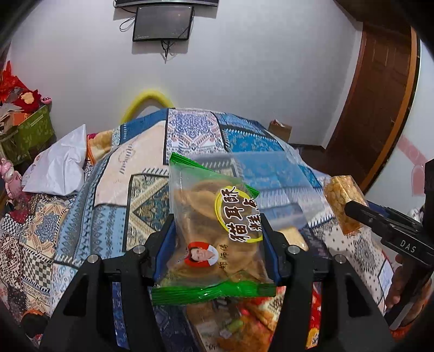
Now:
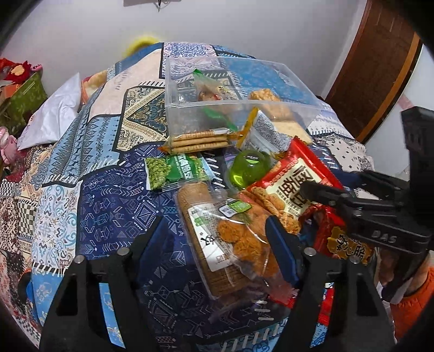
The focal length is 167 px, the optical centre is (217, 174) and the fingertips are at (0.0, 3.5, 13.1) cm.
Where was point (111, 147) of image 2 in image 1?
[121, 247]
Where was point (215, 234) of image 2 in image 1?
[216, 343]
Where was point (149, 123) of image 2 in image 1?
[155, 224]
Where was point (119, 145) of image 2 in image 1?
[128, 245]
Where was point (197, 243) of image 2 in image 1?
[202, 346]
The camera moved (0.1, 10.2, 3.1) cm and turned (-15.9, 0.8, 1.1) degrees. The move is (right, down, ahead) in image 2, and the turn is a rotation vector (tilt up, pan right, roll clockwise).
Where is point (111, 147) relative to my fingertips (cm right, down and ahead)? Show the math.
In image 1: (121, 247)
Lens distortion: too large to triangulate
Depth ≈ 22.3 cm
Right of the camera ≈ -16.8 cm
Down from the camera ≈ -4.3 cm
Offset = (right, down, depth) - fingertips = (-16.8, -4.3, 22.3) - (0.0, 3.5, 13.1) = (-16.8, -7.8, 9.2) cm
Between the fingers? no
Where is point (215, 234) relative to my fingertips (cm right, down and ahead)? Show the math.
In image 1: (216, 343)
Lens distortion: too large to triangulate
Depth ≈ 12.7 cm
Right of the camera = (x - centre x) × depth / focal length = (215 - 217) × 12.7 / 167 = -0.2 cm
Down from the camera = (y - centre y) × depth / focal length = (234 - 174) × 12.7 / 167 = 4.6 cm
Offset = (right, down, depth) - fingertips = (-0.2, 4.6, 12.7) - (0.0, 3.5, 13.1) = (-0.2, 1.1, -0.4) cm
Between the fingers? maybe
